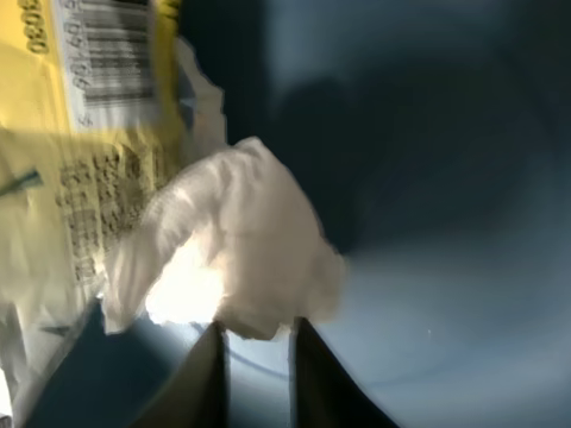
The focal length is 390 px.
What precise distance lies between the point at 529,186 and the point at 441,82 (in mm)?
35

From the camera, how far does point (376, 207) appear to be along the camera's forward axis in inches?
4.34

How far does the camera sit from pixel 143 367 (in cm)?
12.4

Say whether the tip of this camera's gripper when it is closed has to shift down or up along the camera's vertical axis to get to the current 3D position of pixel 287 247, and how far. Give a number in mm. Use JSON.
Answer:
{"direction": "up", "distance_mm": 25}

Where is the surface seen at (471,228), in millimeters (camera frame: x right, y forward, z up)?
(50, 109, -4)

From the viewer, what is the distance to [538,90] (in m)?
0.096

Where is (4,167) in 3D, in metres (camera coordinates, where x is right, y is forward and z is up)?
(-0.057, 0.073, 0.010)

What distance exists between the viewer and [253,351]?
0.128 m

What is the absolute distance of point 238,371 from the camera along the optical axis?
0.131 metres

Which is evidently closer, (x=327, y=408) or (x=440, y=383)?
(x=327, y=408)

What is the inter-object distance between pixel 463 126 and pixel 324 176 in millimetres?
37

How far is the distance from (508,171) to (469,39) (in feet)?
0.113

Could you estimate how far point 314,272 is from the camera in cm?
10.8

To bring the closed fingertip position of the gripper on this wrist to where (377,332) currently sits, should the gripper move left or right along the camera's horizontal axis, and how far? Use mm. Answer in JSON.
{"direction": "right", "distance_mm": 37}

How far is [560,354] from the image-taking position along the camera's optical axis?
10.9cm

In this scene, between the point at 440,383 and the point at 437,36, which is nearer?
the point at 437,36

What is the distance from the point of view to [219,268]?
9.8cm

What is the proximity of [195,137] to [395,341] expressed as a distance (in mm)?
85

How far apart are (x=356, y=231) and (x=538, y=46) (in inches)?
2.39

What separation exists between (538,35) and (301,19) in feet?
0.177

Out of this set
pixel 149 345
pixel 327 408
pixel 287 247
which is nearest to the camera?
pixel 327 408

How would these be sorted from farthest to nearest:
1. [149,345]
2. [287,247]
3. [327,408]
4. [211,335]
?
[149,345] > [287,247] > [211,335] > [327,408]

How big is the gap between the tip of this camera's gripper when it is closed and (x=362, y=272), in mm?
42

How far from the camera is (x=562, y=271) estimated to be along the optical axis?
107 millimetres

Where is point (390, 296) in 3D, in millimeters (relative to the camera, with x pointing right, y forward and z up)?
(31, 118, -24)

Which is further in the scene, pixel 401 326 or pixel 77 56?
pixel 401 326

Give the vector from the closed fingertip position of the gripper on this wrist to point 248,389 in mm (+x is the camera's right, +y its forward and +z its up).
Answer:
(-4, 37, -26)
